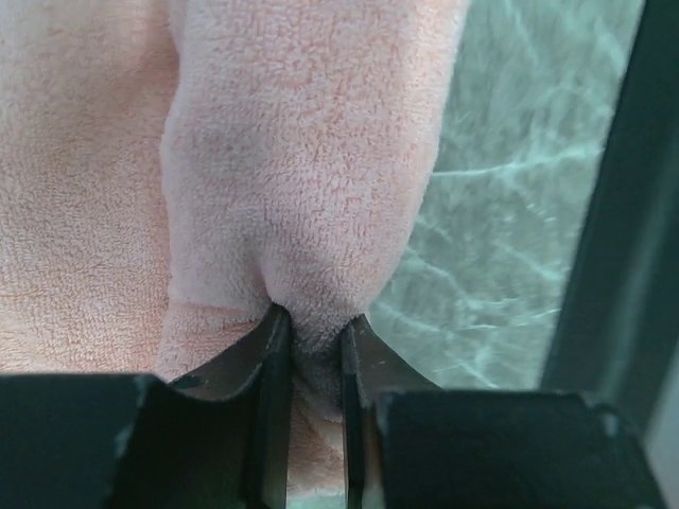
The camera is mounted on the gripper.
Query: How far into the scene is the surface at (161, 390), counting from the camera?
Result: Close to 0.038 m.
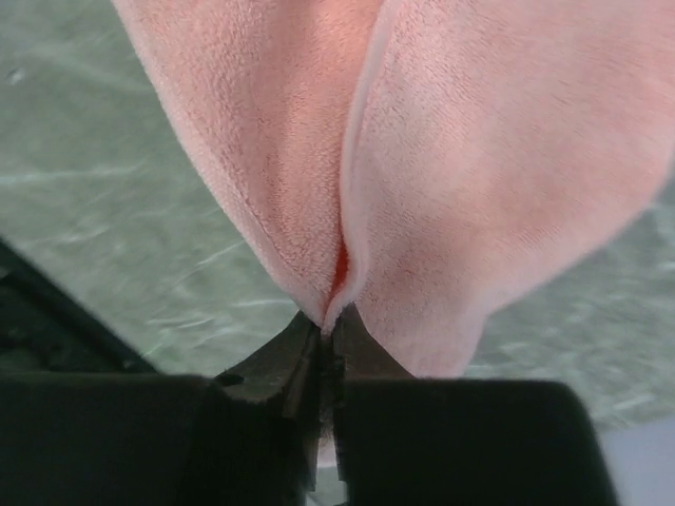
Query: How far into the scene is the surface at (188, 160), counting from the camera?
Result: Close to 0.194 m.
